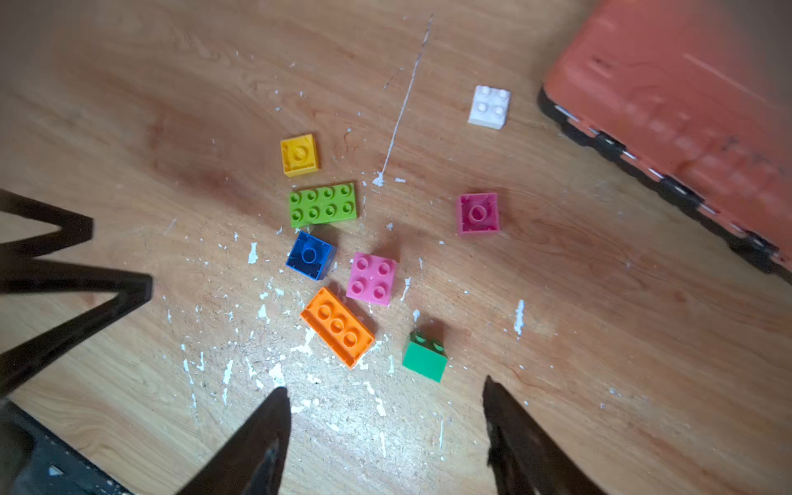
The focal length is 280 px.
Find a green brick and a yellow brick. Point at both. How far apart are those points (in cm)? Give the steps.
Green brick: at (323, 205), depth ≈ 26.2 cm
Yellow brick: at (298, 148), depth ≈ 26.9 cm
Difference across the image ≈ 5.8 cm
Depth difference = 26.9 - 26.2 = 0.7 cm
Distance = √(difference across the image² + depth difference²) = √(5.8² + 0.7²) = 5.8 cm
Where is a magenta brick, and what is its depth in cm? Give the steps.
Location: (372, 275)
Edges: (350, 274), (392, 283)
Span in pixels = √((392 - 350)² + (283 - 274)²) = 43 px
Real span ≈ 3.2 cm
Distance from the camera = focal length × real span / span in pixels = 280 × 3.2 / 43 = 20.8 cm
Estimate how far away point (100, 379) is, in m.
0.269
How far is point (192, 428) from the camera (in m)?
0.256
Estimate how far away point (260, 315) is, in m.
0.264
